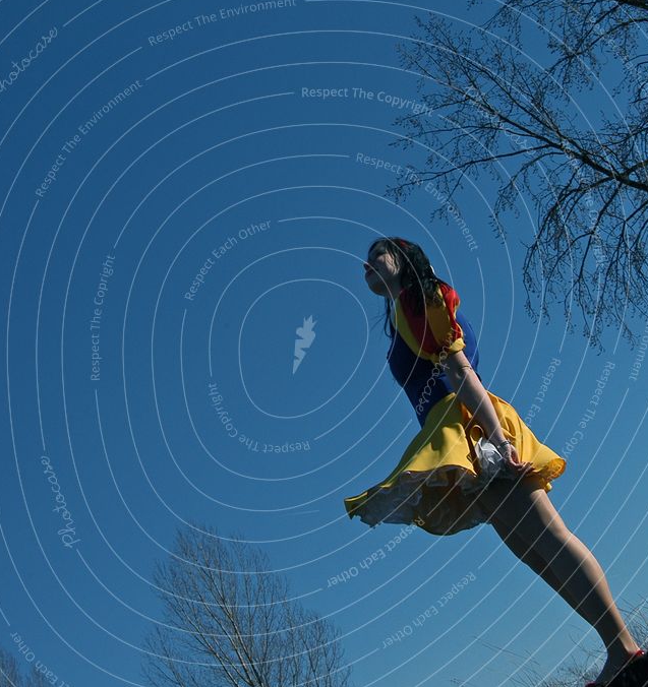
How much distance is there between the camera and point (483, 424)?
406 centimetres

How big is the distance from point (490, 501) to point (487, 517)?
8cm

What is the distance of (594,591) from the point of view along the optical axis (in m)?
3.69

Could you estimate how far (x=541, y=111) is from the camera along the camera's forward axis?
23.1 feet

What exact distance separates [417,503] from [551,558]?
0.60 m

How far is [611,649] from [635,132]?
4.80 meters

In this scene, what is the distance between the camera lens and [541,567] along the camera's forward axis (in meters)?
3.91

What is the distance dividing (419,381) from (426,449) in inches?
15.8

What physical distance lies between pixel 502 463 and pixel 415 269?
992 millimetres

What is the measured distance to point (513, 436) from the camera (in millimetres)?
4087

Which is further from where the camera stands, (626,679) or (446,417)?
(446,417)

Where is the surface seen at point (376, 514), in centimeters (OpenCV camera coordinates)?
(23, 75, 404)

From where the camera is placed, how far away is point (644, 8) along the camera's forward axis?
6927mm

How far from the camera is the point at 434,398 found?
4.30 m

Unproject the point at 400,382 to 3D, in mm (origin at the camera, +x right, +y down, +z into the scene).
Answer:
(363, 187, 4435)

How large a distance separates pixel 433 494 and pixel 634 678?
1.17 meters

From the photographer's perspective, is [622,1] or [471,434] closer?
[471,434]

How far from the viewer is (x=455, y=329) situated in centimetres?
418

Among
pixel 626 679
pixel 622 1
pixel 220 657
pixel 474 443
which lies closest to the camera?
pixel 626 679

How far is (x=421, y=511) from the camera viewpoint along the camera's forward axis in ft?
13.3

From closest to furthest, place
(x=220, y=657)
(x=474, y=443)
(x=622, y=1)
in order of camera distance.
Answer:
(x=474, y=443) → (x=622, y=1) → (x=220, y=657)

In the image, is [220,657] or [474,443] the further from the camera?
[220,657]

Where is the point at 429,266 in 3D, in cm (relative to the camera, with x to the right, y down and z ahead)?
(49, -36, 437)
